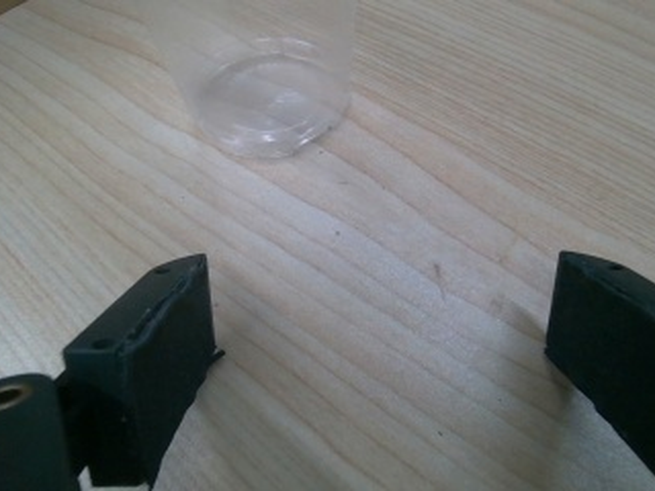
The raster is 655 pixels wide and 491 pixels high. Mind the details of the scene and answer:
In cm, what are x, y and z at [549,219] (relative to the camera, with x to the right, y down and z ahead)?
(6.0, -0.7, 11.8)

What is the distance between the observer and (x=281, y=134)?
0.127 meters

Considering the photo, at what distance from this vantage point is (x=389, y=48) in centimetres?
15.4

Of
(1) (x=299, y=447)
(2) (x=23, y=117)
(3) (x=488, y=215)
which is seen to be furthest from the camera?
(2) (x=23, y=117)

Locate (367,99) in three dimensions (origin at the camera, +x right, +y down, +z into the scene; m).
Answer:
(0.013, -0.047, 0.142)

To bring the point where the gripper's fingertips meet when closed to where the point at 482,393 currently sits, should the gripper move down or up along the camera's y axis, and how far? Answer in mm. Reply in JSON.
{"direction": "down", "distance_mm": 26}

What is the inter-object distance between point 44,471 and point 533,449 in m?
0.087

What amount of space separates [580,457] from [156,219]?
115mm

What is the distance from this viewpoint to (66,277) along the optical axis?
0.114 metres

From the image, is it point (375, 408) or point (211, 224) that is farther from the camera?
point (211, 224)

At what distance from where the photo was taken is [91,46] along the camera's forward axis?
0.519 ft

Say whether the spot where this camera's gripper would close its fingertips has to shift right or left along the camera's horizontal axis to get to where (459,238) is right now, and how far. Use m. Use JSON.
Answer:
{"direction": "right", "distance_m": 0.022}

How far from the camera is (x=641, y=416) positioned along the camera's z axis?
65 millimetres

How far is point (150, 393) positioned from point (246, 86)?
80 mm

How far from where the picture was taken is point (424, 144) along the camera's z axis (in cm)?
13.2

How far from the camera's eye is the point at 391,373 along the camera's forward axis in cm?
10.0

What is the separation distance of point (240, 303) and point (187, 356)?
32mm

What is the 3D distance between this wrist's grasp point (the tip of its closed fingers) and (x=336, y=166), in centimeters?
3.5

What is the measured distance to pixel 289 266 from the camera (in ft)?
0.373

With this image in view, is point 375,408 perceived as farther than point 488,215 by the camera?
No

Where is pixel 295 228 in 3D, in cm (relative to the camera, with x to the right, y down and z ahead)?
(-0.8, -0.5, 11.9)

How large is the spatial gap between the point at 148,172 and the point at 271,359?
0.067 meters

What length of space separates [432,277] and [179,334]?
0.208 ft

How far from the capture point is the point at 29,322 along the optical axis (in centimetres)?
10.8

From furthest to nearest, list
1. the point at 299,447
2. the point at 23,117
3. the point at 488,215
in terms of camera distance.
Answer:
1. the point at 23,117
2. the point at 488,215
3. the point at 299,447

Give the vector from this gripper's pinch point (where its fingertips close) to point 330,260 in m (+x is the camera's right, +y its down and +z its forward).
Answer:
(-0.011, -0.003, 0.002)
